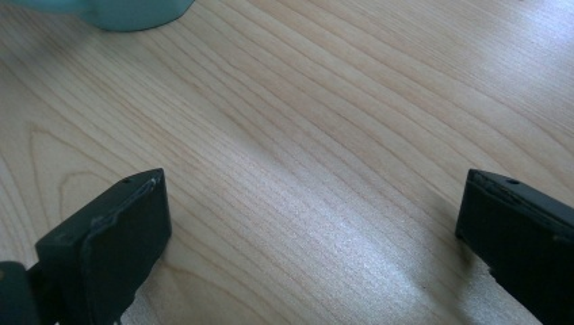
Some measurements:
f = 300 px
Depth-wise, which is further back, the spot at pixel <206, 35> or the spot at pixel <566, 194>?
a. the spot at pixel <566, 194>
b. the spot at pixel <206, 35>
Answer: b
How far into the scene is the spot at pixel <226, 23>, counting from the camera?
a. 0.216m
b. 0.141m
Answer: b
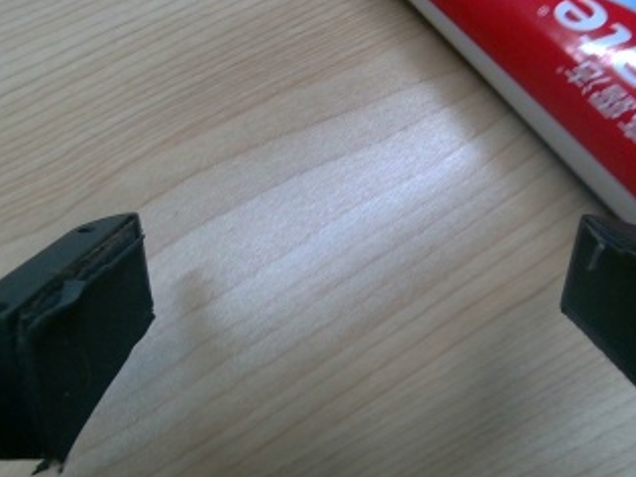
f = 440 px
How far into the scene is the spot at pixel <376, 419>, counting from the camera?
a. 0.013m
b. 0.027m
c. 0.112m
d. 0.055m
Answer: c
